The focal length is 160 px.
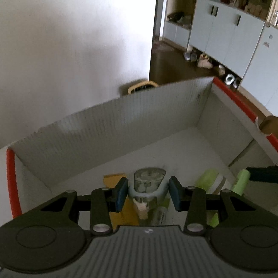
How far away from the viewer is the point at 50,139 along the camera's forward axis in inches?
5.73

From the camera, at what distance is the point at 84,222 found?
17.8cm

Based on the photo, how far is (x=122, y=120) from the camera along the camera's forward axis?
182 millimetres

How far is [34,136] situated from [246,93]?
1.986 metres

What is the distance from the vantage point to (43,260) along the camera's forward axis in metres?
0.035

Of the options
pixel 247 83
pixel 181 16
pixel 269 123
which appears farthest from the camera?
pixel 181 16

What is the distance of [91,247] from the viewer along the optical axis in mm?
45

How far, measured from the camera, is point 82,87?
0.913m

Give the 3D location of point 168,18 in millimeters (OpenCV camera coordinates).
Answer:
(436, -1939, 1990)

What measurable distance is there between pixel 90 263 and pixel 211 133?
9.88 inches

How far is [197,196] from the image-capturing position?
0.083 metres

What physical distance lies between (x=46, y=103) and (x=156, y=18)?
2304 mm

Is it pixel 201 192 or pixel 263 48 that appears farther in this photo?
pixel 263 48

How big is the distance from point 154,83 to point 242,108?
1008mm

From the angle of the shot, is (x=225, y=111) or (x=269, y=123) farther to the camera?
(x=269, y=123)

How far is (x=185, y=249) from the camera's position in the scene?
0.143 ft

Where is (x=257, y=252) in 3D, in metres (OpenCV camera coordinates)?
(0.040, 0.039, 0.032)

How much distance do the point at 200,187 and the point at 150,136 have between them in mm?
102

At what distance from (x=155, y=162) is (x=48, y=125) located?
0.509ft

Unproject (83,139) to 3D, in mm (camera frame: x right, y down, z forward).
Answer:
(-62, 1, 172)

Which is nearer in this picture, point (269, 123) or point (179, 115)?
point (179, 115)

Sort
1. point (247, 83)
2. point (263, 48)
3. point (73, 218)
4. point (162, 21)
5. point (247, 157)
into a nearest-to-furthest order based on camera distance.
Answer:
point (73, 218)
point (247, 157)
point (263, 48)
point (247, 83)
point (162, 21)

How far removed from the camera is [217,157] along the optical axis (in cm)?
24.1
